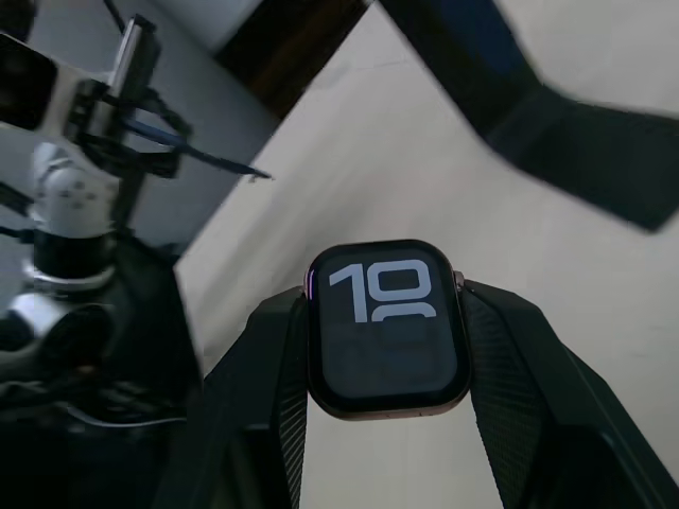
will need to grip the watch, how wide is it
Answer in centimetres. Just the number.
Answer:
3.3
